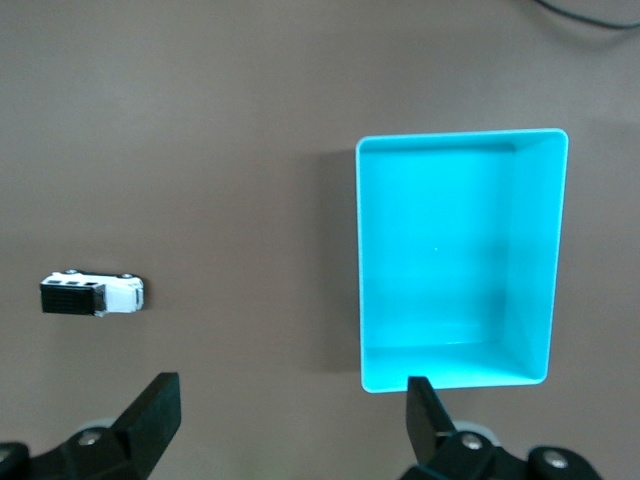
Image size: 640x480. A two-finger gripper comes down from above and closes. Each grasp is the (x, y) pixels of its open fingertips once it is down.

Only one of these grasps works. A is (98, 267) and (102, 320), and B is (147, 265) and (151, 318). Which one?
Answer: A

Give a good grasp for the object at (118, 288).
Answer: [[95, 266], [99, 320]]

